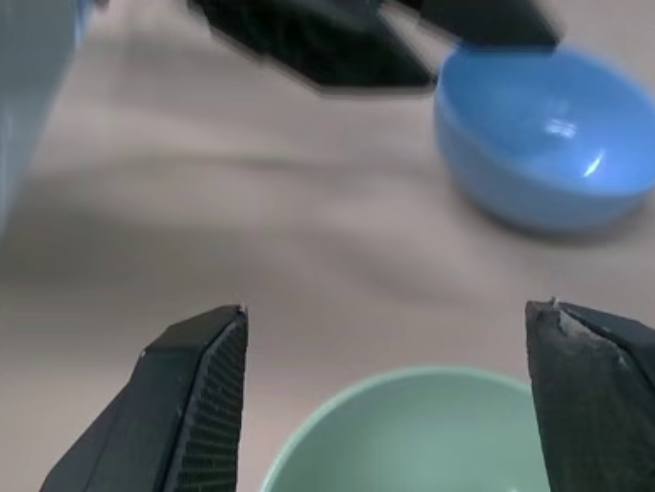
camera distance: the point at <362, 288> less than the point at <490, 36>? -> no
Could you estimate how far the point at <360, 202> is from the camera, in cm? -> 35.1 centimetres
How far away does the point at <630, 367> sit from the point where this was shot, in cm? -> 7.2 centimetres
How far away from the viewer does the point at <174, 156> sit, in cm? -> 35.2 centimetres
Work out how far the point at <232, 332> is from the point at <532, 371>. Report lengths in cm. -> 4.8 centimetres
